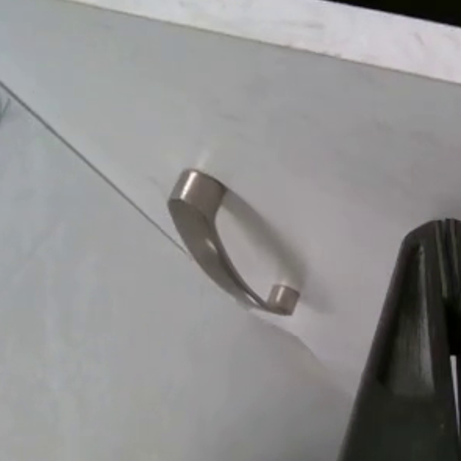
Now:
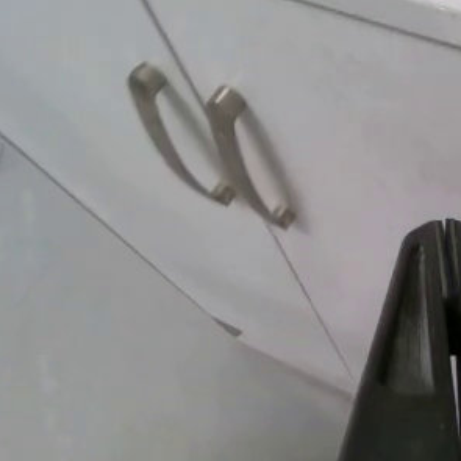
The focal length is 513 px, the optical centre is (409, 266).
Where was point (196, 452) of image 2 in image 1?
[202, 428]
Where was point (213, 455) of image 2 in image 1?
[220, 433]
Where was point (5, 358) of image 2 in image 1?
[10, 317]
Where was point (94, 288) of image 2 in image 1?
[103, 249]
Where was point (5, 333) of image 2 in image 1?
[10, 291]
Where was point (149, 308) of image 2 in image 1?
[159, 274]
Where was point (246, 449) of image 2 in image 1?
[254, 428]
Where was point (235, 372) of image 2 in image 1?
[246, 348]
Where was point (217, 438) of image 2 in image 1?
[226, 415]
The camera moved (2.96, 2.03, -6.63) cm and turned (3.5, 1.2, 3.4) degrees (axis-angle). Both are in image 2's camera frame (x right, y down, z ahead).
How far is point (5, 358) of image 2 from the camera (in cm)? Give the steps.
Match in image 1: (10, 317)
Lens distortion: too large to triangulate
Estimated depth ≈ 108.4 cm
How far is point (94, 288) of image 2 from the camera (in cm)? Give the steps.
Match in image 1: (103, 249)
Lens distortion: small
Without the rotation = (103, 249) rotated by (-3.5, -1.2, -3.4) degrees = (88, 299)
Disparity in y = 299 - 288 = 11 px
Pixels from centre = 299 - 266 = 33 px
Depth = (focal length × move down - pixels from centre × move ahead) / disparity = (513 × 2.03 - 33 × (-6.63)) / 11 = (1041.39 - (-218.79)) / 11 = 1260.18 / 11 = 114.6 cm
